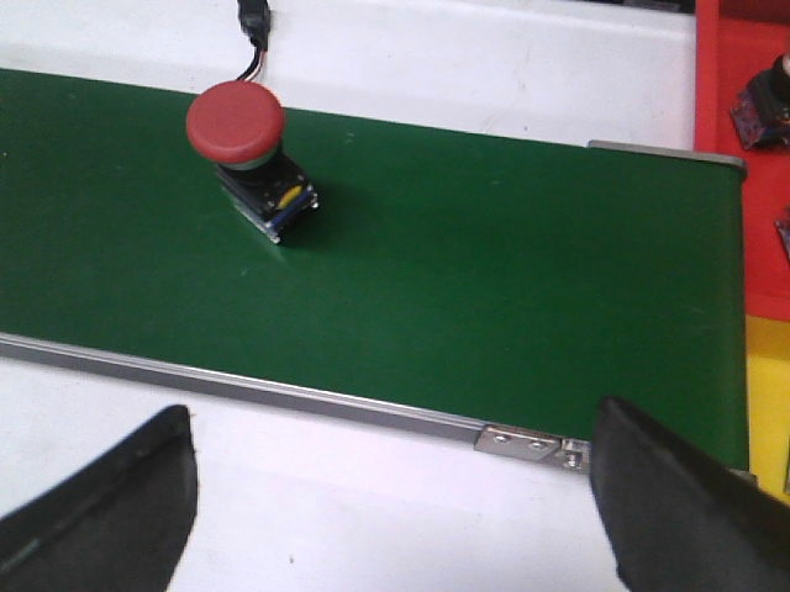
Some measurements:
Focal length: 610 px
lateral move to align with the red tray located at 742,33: 23.5 centimeters to the right
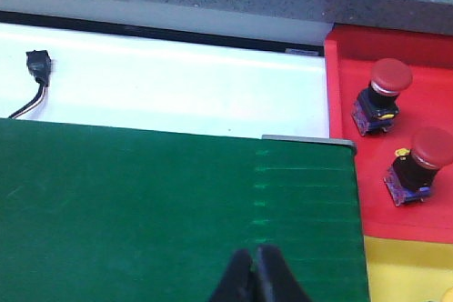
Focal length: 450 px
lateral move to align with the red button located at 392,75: 12.1 centimeters to the right
